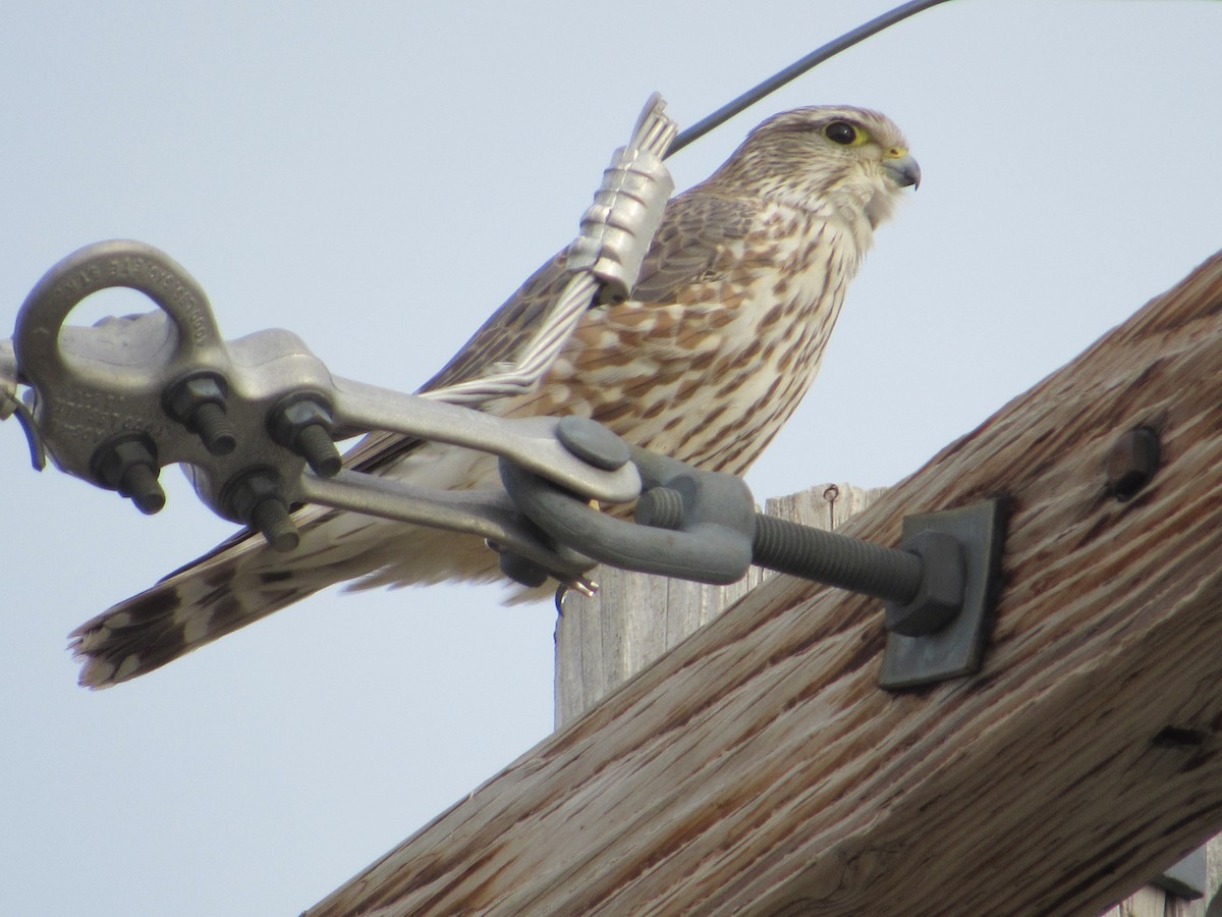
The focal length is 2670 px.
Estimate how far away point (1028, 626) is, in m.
0.37
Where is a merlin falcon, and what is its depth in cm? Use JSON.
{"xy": [613, 368], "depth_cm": 71.3}
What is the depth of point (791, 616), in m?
0.42
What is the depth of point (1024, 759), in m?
0.37
